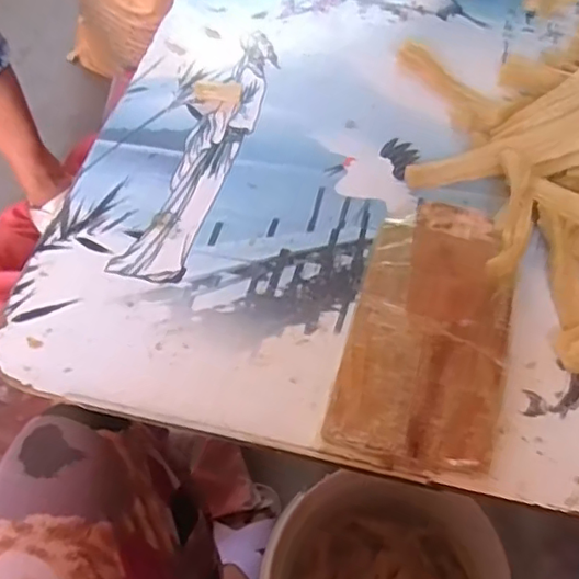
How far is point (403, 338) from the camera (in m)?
0.287
